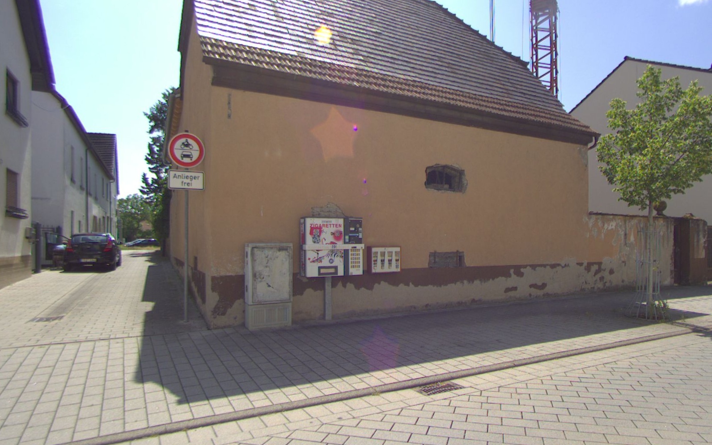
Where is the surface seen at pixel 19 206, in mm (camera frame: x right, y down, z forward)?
(-10561, -477, 14328)

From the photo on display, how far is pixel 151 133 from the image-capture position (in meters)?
41.9

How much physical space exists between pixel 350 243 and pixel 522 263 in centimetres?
499

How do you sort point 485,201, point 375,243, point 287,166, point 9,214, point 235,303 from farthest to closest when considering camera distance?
point 9,214, point 485,201, point 375,243, point 287,166, point 235,303

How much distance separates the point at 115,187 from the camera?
4925cm

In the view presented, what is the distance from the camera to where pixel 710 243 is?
15255 mm

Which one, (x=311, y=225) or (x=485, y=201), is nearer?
(x=311, y=225)

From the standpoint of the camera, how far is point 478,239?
10.1 metres

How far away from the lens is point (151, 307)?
847 cm

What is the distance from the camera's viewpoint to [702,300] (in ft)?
31.9

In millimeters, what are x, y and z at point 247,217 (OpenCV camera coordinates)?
(-1876, -90, 7723)

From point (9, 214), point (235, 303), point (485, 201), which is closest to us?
point (235, 303)

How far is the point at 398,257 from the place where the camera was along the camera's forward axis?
9025 mm

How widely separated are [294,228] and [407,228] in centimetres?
244

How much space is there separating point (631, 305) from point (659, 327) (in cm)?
204

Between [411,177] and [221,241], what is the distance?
4028 millimetres

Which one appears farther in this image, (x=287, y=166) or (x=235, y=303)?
(x=287, y=166)

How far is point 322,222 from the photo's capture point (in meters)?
7.92

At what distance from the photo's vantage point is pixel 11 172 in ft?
45.8

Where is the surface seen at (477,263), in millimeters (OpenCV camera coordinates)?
(2819, 906, 10054)

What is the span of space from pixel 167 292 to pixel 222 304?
3974 millimetres

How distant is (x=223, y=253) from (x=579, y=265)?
30.4ft
